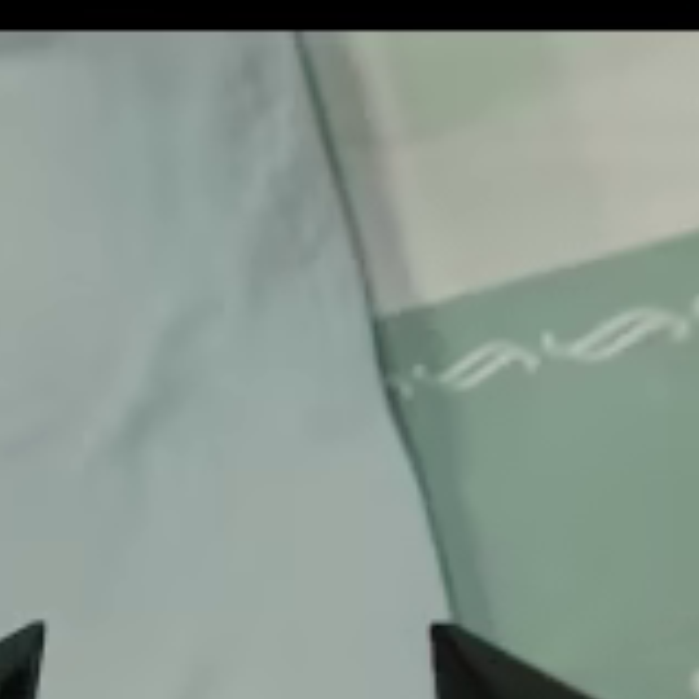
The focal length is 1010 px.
So how far away from us is pixel (28, 230) in this picture in cm? Return JSON.
Answer: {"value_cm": 33.0}
So how far away from us is pixel (441, 138) in this picture in cm? Return JSON.
Answer: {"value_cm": 25.7}
So how far away from us is pixel (292, 600) in this picture in cm? Return JSON.
Answer: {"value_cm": 30.7}
